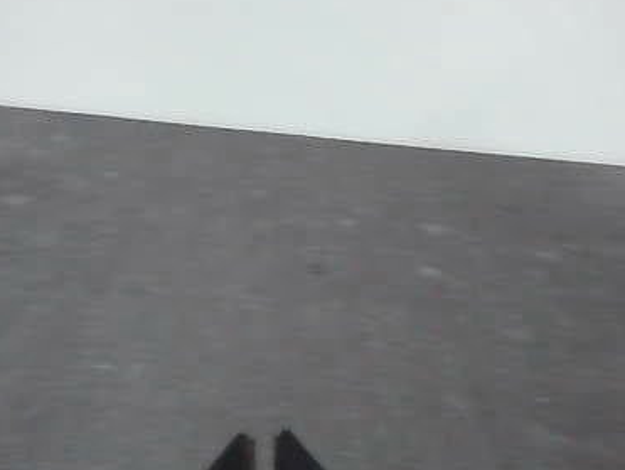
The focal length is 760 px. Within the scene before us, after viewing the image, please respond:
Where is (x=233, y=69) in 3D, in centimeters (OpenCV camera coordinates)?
(-7.3, -15.2, 71.2)

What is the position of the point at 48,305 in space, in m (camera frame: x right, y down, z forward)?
(-0.146, 0.039, 0.415)

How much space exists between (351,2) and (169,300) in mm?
373

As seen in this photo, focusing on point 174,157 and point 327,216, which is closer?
point 327,216

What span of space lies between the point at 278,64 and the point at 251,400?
422 millimetres

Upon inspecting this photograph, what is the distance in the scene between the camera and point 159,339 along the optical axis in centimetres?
40.0

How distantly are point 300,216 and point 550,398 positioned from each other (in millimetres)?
237

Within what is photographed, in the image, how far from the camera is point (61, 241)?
0.486m

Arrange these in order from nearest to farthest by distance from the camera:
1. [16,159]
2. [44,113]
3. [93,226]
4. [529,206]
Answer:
[93,226] < [16,159] < [529,206] < [44,113]

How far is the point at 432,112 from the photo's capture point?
0.743 meters

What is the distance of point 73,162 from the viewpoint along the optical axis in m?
0.612

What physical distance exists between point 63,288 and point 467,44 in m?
0.451

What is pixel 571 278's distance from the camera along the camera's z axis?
1.749ft

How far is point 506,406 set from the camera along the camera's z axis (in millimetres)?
388

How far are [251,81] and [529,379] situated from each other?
413 mm

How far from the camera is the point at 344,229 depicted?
56.0 centimetres

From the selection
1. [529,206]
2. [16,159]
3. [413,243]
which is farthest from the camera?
[529,206]

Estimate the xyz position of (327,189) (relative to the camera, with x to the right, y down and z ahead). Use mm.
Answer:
(12, -37, 629)

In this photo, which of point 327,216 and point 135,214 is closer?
point 135,214

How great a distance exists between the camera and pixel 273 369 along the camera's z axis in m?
0.390

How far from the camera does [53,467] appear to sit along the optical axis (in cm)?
30.5

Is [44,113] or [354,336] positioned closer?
[354,336]

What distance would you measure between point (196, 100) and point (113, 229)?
0.245m
